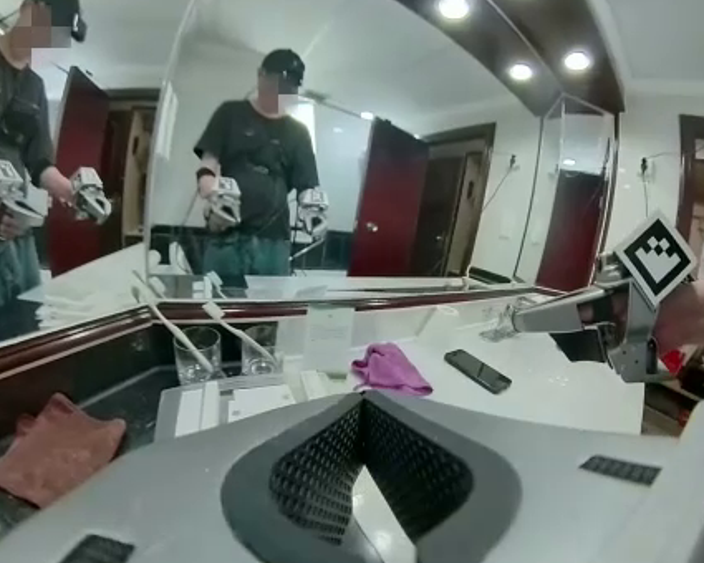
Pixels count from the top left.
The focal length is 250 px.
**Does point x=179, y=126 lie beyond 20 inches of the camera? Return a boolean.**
true

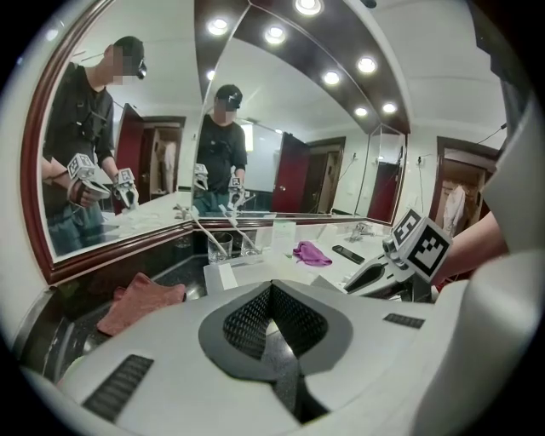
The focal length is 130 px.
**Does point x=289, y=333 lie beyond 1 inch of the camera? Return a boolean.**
true

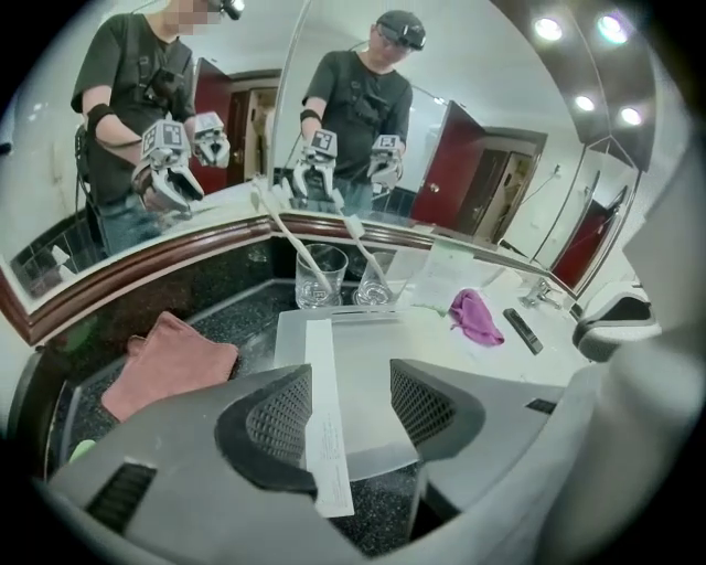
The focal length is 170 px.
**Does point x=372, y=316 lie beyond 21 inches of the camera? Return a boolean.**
false

